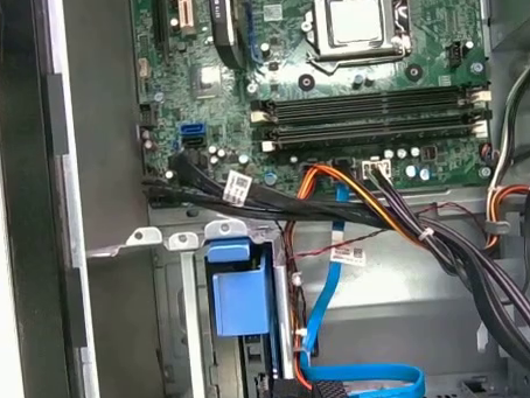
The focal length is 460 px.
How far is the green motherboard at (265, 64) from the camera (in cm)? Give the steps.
Real size ≈ 24.6 cm
Edge pixels: (136, 64), (485, 64)
Size in pixels = 485 - 136 = 349 px
Depth = focal length · real size / size in pixels = 460 · 24.6 / 349 = 32.4 cm
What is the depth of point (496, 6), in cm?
32.0
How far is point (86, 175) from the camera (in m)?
0.234
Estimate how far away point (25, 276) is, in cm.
17.7
